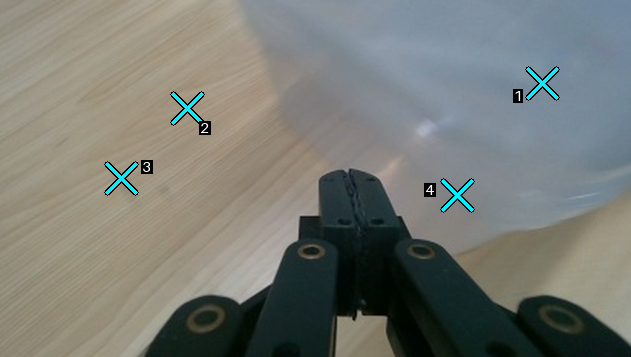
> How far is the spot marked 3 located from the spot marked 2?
Around 7.2 centimeters
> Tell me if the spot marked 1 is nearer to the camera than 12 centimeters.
No
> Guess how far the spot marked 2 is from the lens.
Around 26.2 centimeters
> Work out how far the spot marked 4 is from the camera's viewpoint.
Around 22.7 centimeters
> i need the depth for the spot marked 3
Around 24.1 centimeters
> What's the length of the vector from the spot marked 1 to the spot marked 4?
Around 12.1 centimeters
